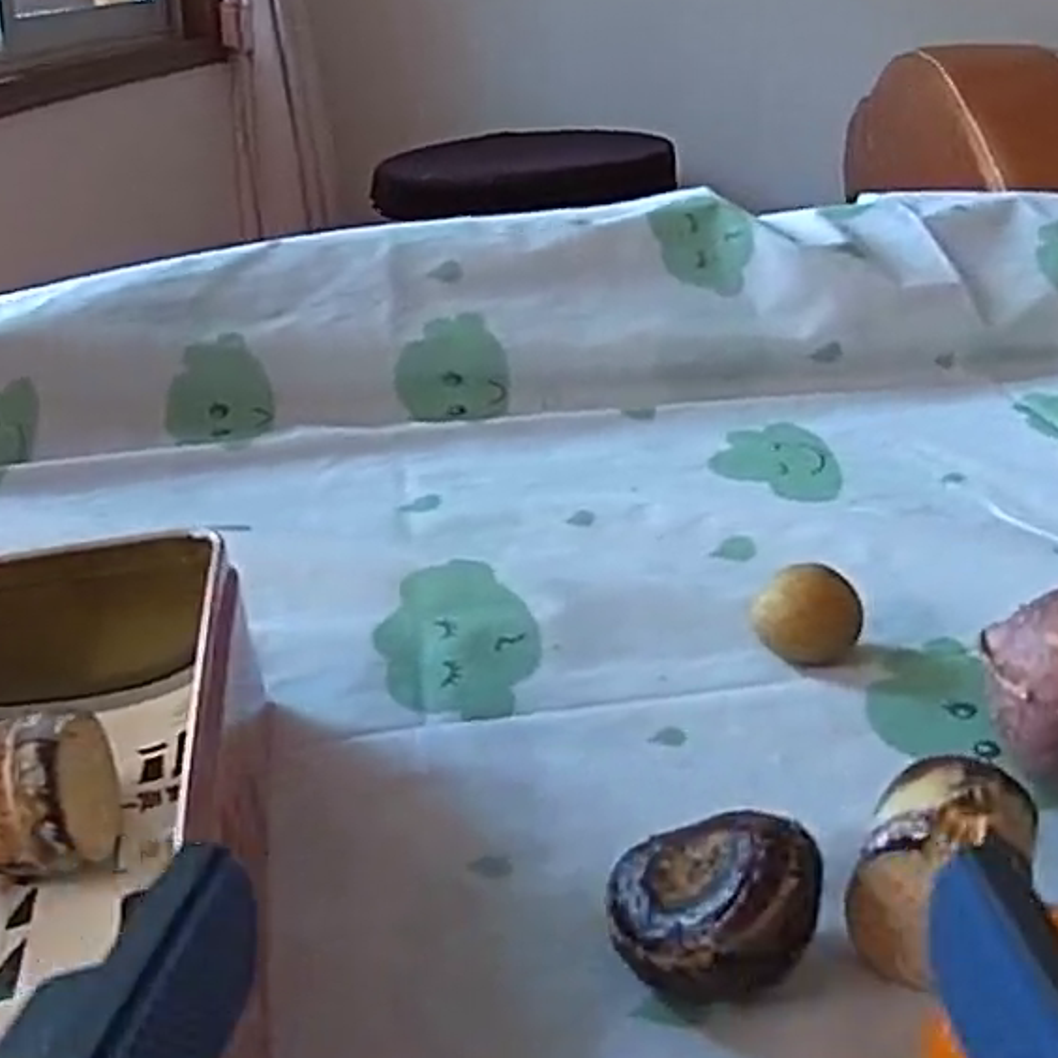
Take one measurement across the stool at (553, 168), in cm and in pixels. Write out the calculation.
True size ~ 57.3 cm
Edges: (373, 182), (676, 160)
Size in the image = sqrt((676 - 373)**2 + (182 - 160)**2) = 304 px
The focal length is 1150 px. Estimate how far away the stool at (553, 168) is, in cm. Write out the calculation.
Distance = focal length * true size / size in the image = 1150 * 57.3 / 304 = 216.8 cm
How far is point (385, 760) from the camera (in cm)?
25.8
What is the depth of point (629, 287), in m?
0.460
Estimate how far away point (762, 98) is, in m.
2.390
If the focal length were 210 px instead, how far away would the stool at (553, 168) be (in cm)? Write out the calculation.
Distance = focal length * true size / size in the image = 210 * 57.3 / 304 = 39.6 cm
